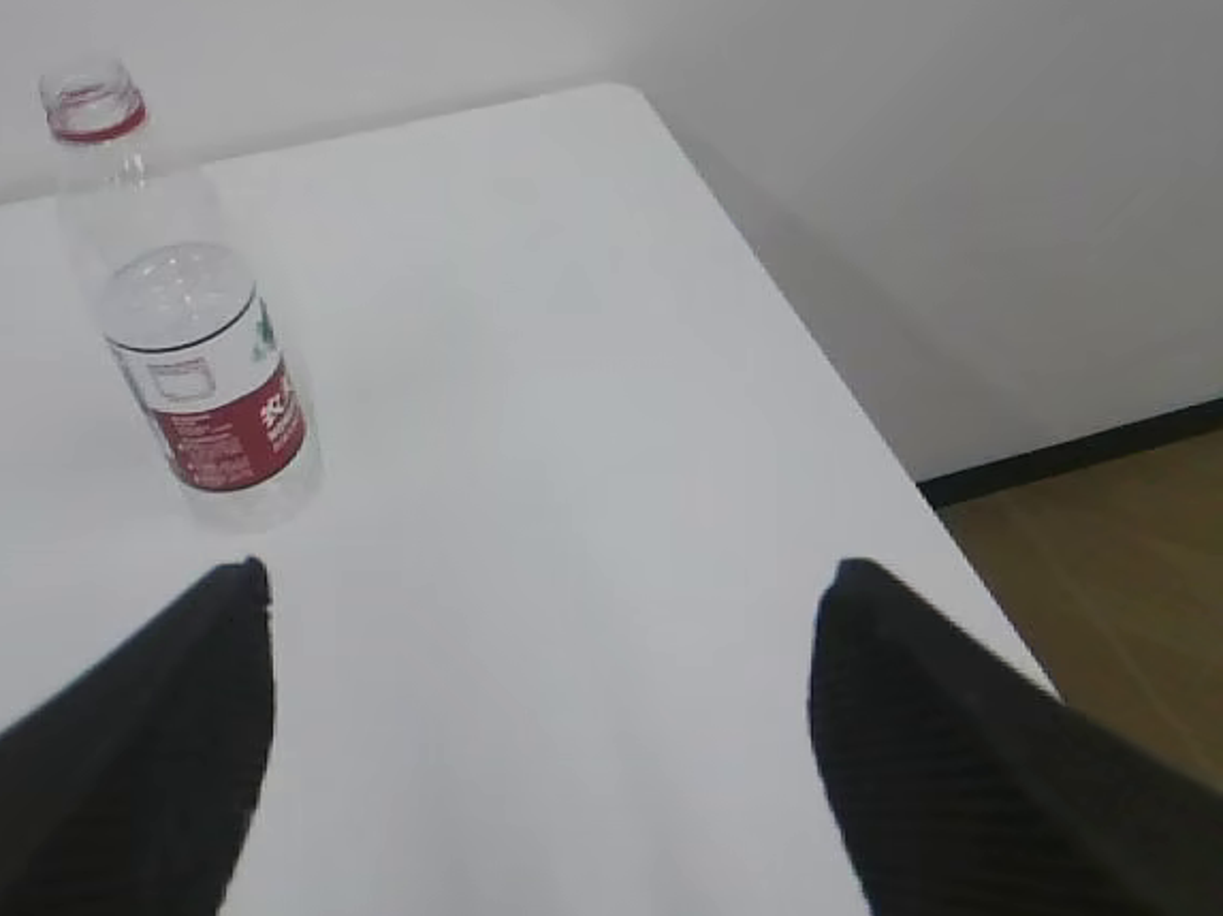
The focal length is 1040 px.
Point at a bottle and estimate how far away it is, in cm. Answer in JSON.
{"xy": [178, 304], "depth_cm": 39.2}
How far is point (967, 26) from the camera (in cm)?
79.3
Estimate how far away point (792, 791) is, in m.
0.396
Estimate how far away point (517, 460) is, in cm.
51.2
